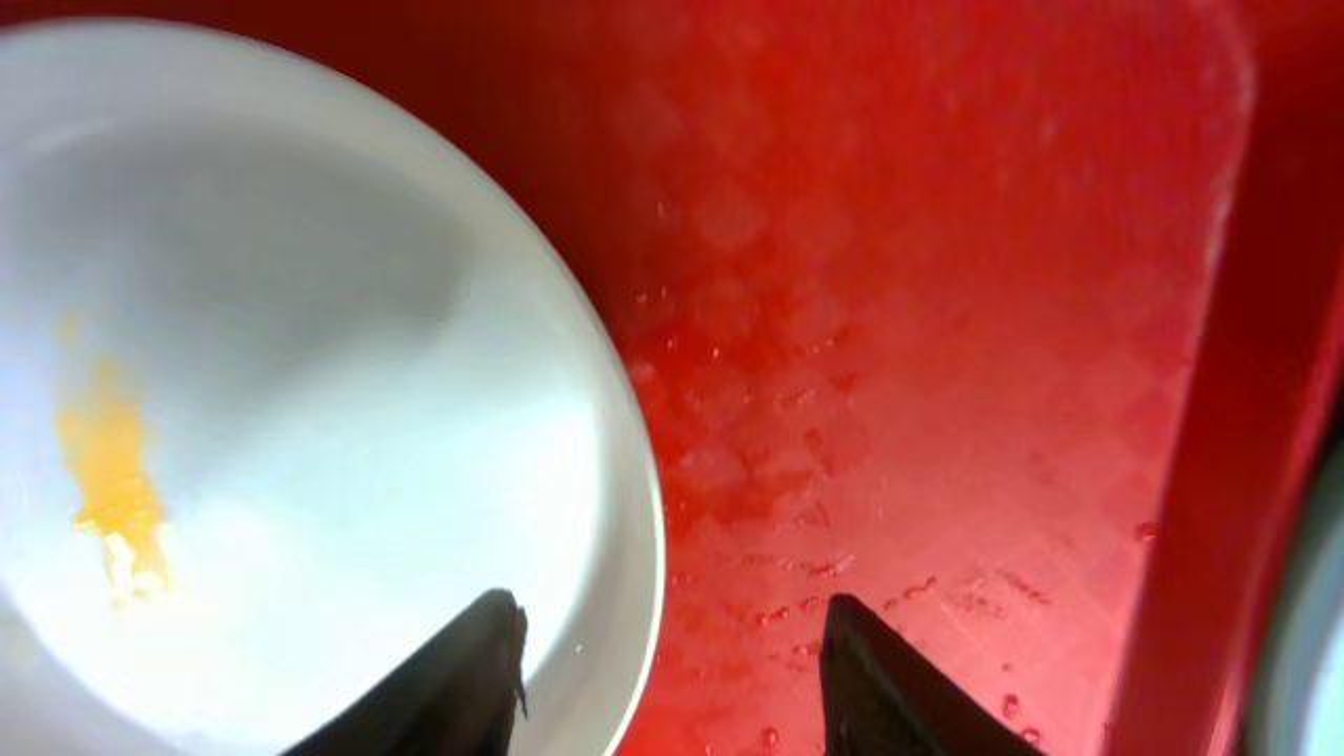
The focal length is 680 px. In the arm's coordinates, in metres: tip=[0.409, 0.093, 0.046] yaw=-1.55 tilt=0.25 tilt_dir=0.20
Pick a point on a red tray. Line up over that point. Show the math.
Red tray: pixel (893, 206)
Spot straight below the gripper: (678, 491)
Error right in the picture ~ 0.041 m
Error up in the picture ~ 0.059 m
Picture right, in the arm's axes = (cos(yaw), sin(yaw)) = (cos(-1.55), sin(-1.55)) = (0.021, -1.000)
Picture up, in the arm's axes = (-sin(yaw), cos(yaw)) = (1.000, 0.021)
Move = error right * picture right + error up * picture up = 0.041 * (0.021, -1.000) + 0.059 * (1.000, 0.021) = (0.060, -0.040) m
New position = tip + move = (0.409, 0.093) + (0.060, -0.040) = (0.469, 0.053) m
Length of the move = sqrt(0.060**2 + (-0.040)**2) = 0.072 m
Already lined up (within 0.02 m)? 0.072 >= 0.02, so no
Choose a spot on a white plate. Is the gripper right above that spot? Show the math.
White plate: pixel (328, 301)
Spot straight below the gripper: (678, 491)
Error right in the picture ~ -0.073 m
Error up in the picture ~ 0.041 m
Picture right, in the arm's axes = (cos(yaw), sin(yaw)) = (cos(-1.55), sin(-1.55)) = (0.021, -1.000)
Picture up, in the arm's axes = (-sin(yaw), cos(yaw)) = (1.000, 0.021)
Move = error right * picture right + error up * picture up = -0.073 * (0.021, -1.000) + 0.041 * (1.000, 0.021) = (0.039, 0.074) m
New position = tip + move = (0.409, 0.093) + (0.039, 0.074) = (0.448, 0.167) m
Length of the move = sqrt(0.039**2 + 0.074**2) = 0.084 m
Lined up (within 0.02 m)? 0.084 >= 0.02, so no
